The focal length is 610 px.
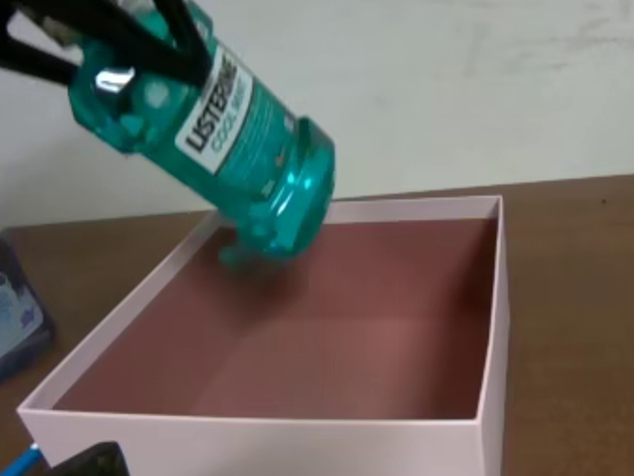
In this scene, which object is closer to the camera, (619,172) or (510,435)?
(510,435)

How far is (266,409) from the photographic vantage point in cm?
38.1

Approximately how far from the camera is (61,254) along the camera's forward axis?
0.669 meters

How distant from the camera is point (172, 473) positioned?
264mm

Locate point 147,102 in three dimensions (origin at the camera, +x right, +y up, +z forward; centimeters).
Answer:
(-6.7, 5.5, 26.5)

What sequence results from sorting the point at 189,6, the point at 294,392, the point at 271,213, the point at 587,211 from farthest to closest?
the point at 587,211
the point at 294,392
the point at 271,213
the point at 189,6

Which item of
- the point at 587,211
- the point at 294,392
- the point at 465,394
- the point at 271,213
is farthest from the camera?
the point at 587,211

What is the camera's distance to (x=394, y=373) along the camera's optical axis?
382 millimetres

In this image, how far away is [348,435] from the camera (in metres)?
0.220

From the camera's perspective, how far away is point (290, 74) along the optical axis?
23.99 inches

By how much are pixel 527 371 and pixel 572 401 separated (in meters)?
0.036

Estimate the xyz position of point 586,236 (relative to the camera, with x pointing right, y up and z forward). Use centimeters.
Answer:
(22.6, 0.2, 48.5)

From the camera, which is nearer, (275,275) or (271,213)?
(271,213)

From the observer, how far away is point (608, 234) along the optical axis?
1.576 feet

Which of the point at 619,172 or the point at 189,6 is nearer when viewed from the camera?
the point at 189,6

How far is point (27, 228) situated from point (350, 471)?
0.628m

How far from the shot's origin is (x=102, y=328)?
0.319m

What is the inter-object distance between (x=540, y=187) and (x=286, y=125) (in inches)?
14.27

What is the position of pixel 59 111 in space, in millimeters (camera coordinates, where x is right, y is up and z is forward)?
(-261, 130, 687)

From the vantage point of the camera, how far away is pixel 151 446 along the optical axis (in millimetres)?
259

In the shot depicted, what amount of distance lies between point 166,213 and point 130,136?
458 millimetres

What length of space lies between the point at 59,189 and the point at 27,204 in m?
0.049

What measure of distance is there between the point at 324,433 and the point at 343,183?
451mm
